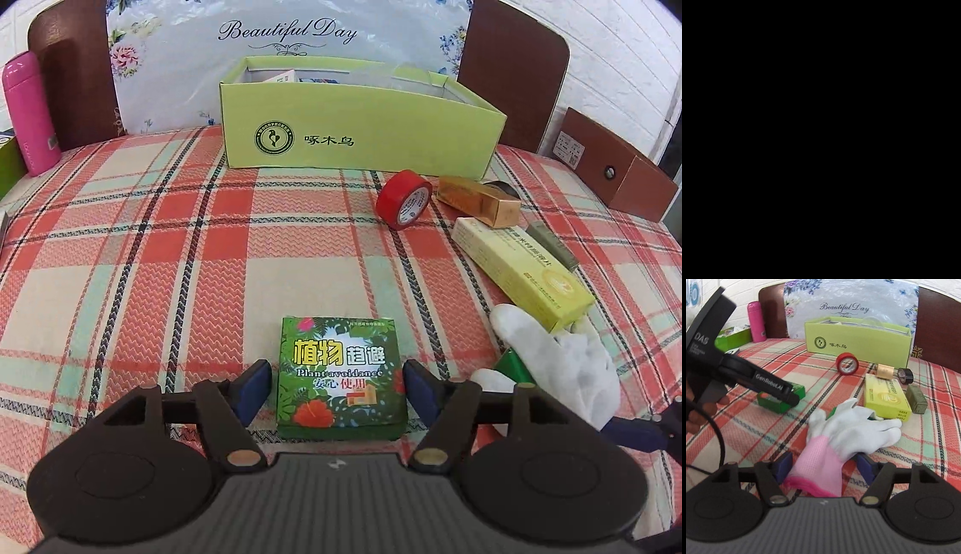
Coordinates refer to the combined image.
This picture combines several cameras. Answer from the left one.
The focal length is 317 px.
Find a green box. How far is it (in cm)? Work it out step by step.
Pixel: (340, 376)
Edges: (278, 378), (402, 380)
Span in the image = √((402 - 278)² + (380 - 378)²) = 124 px
Real span ≈ 5.4 cm
Depth = focal length · real span / span in the image = 317 · 5.4 / 124 = 13.8 cm
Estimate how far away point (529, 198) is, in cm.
33.1
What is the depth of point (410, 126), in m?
0.266
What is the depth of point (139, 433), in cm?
6.1
